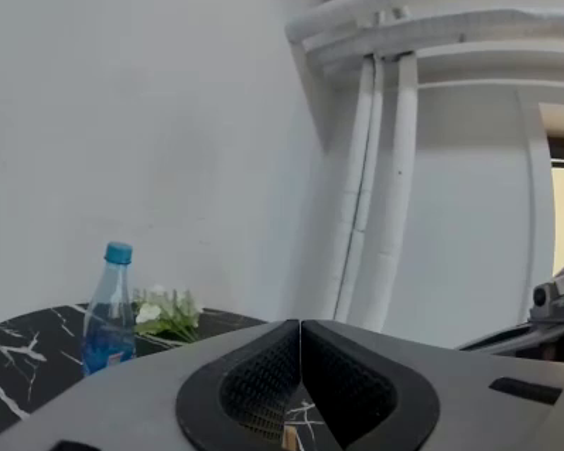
> Of the spot at pixel (334, 81) and the spot at pixel (306, 54), which is a longer way from the camera?
The spot at pixel (334, 81)
> Of the spot at pixel (280, 147) and the spot at pixel (113, 238), which is a longer way from the camera?
The spot at pixel (280, 147)
> Of the spot at pixel (110, 315) and the spot at pixel (416, 41), which is a longer way from the camera?
The spot at pixel (416, 41)
> Not the pixel distance, the real one: how far is the spot at pixel (306, 54) from the spot at pixel (334, 81) in centimetres? Roughly is fine.
27 cm
> What is the distance between the camera and the spot at pixel (362, 43) in centimetres? Roughly is fine.
78 cm
